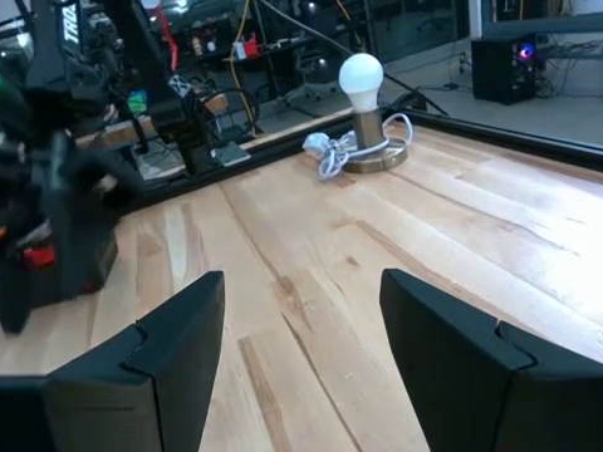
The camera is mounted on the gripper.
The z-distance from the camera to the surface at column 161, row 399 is 6 cm.
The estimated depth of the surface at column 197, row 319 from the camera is 8 cm.
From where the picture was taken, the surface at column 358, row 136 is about 61 cm away.
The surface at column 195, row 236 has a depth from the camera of 53 cm.
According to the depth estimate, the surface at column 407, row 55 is 470 cm from the camera.
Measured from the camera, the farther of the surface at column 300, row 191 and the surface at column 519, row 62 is the surface at column 519, row 62.
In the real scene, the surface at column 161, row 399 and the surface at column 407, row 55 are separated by 518 cm, point to point.
